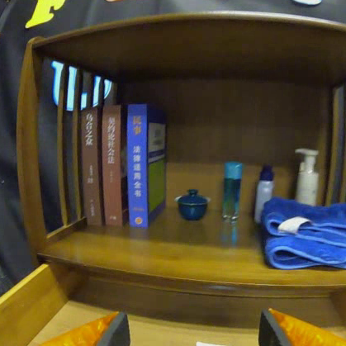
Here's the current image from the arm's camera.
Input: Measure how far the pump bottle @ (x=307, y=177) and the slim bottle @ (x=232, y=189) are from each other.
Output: About 16.3 centimetres.
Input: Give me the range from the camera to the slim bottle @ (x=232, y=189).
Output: About 54.6 centimetres.
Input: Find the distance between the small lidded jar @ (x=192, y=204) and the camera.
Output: About 56.9 centimetres.
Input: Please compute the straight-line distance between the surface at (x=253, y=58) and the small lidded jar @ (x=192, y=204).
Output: About 35.6 centimetres.
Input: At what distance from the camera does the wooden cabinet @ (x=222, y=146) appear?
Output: About 64.0 centimetres.
